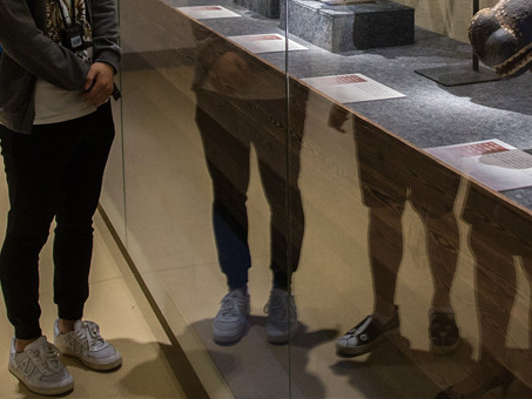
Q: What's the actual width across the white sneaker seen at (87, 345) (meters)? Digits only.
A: 0.11
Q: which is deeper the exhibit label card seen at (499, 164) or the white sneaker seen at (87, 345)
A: white sneaker
